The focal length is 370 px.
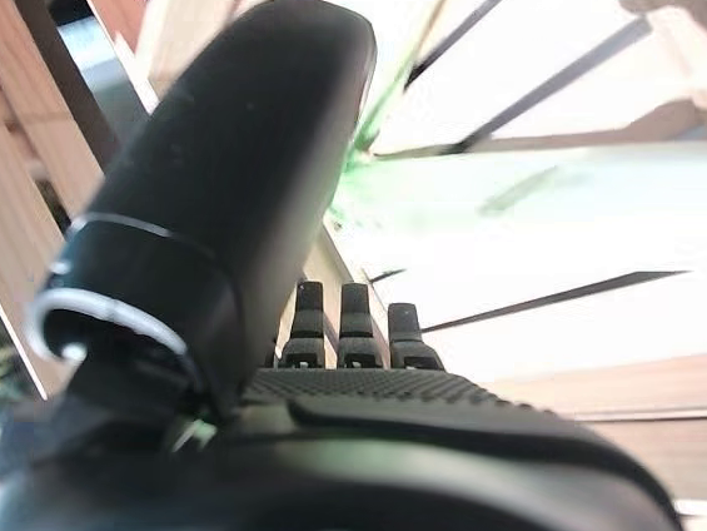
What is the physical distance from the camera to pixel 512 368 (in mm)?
373

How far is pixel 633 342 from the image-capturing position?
0.985ft

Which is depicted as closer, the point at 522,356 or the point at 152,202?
the point at 152,202

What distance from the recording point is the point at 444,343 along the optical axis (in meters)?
0.408

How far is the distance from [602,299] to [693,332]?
2.15 inches

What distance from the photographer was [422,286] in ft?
1.293

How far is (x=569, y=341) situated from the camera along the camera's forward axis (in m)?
0.331

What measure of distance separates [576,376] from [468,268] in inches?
4.76

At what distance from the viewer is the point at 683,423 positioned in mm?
233

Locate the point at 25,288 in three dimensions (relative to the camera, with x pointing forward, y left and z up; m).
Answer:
(0.284, 0.263, -0.019)

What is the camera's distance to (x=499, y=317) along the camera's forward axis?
0.363 meters

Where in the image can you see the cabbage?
(542,198)

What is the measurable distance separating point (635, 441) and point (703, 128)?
7.41 inches

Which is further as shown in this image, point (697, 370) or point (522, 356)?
point (522, 356)

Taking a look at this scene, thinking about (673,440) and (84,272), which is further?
(673,440)

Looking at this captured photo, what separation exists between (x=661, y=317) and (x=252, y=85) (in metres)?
0.324

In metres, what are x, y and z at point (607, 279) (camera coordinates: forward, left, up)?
(0.292, -0.183, -0.011)

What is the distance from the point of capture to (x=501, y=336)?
1.210 ft
